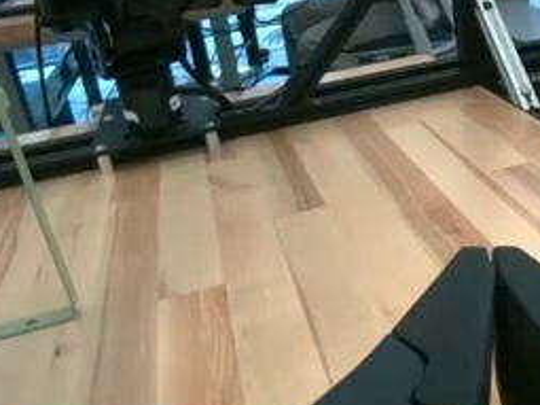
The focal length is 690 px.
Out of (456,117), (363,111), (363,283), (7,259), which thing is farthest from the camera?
(363,111)

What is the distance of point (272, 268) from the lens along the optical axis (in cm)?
51.4

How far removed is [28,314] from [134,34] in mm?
289

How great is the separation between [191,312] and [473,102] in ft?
1.396

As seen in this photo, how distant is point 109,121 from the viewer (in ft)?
2.647

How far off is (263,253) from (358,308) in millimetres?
116

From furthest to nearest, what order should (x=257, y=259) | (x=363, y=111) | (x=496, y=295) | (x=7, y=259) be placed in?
(x=363, y=111) → (x=7, y=259) → (x=257, y=259) → (x=496, y=295)

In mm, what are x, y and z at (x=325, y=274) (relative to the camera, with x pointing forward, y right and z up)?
(490, 40, -50)

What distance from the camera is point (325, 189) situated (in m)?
0.619

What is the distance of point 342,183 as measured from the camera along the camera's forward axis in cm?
62.6

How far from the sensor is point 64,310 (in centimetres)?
52.6

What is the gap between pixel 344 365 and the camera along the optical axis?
1.300 ft

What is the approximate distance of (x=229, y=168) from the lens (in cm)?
71.7

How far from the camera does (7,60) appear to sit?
212.6 centimetres

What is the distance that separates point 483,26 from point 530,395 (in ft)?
2.389

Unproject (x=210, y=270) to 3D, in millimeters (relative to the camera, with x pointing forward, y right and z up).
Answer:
(532, -40, -49)

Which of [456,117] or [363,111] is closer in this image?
[456,117]

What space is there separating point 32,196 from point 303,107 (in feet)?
1.200

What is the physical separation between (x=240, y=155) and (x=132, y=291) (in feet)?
0.823

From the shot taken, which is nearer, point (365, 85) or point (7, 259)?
point (7, 259)

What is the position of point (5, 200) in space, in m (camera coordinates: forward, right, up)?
(0.762, -0.256, 0.004)

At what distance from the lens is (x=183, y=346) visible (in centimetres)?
45.2
